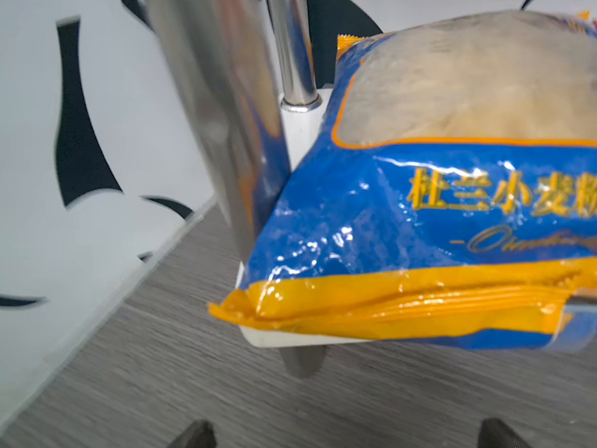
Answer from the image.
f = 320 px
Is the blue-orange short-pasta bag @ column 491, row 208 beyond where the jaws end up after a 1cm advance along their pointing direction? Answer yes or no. Yes.
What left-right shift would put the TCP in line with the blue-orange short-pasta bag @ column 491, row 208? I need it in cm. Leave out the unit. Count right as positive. 4.2
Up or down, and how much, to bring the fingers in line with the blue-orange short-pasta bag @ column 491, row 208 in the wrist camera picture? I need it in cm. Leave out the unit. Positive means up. 6.0
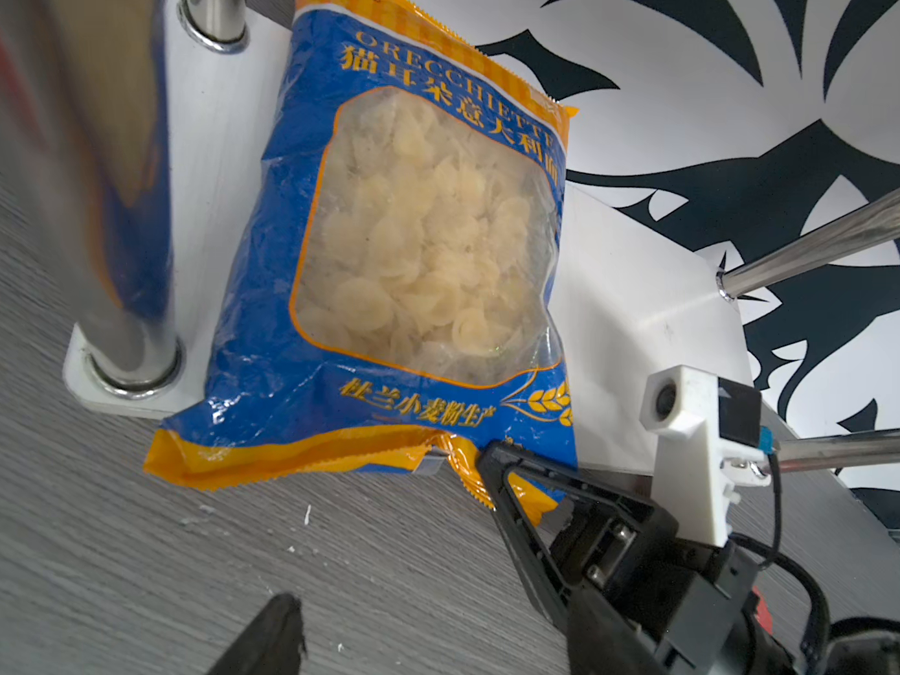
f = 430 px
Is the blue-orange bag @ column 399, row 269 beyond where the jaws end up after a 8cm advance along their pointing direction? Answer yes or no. Yes.
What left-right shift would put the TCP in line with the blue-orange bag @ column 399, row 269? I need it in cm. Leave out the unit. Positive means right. -1.2
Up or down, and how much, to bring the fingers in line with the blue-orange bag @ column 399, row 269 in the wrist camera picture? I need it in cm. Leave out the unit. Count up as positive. 4.2
